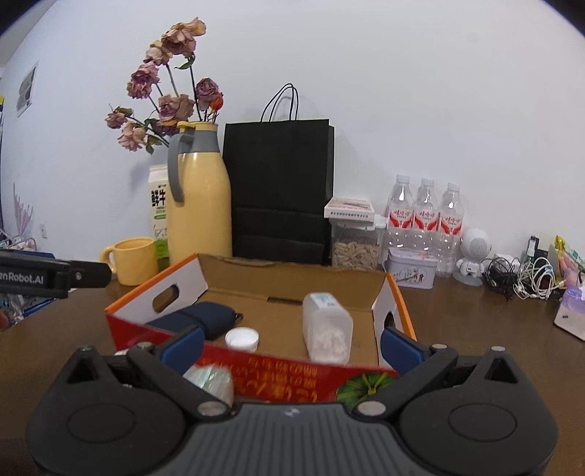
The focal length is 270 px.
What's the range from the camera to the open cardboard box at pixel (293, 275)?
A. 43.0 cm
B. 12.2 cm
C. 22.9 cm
A
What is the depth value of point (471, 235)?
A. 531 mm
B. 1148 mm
A
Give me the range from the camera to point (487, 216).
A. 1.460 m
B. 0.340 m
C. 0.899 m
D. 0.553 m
D
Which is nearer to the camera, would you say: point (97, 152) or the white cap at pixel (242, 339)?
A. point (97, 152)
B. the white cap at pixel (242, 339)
B
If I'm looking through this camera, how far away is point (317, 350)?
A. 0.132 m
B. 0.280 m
B
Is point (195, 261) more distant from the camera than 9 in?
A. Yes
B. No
A
